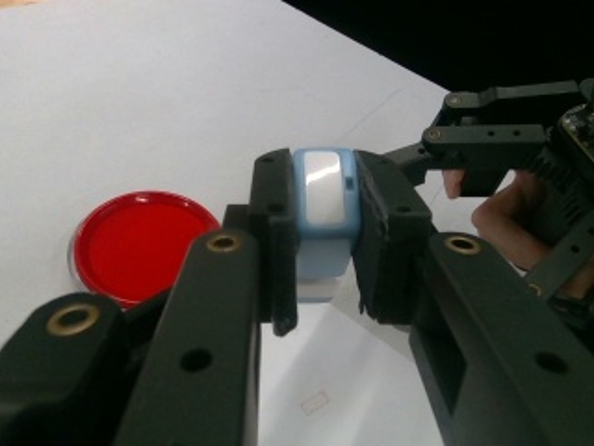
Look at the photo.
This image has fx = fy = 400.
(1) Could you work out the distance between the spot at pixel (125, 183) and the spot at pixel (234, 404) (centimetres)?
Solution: around 22.9 cm
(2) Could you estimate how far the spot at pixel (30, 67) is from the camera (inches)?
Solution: around 11.7 in
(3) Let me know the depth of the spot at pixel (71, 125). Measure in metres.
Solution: around 0.268 m
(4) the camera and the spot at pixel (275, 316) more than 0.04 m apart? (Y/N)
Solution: Y
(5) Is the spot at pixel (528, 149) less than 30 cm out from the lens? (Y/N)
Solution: Y
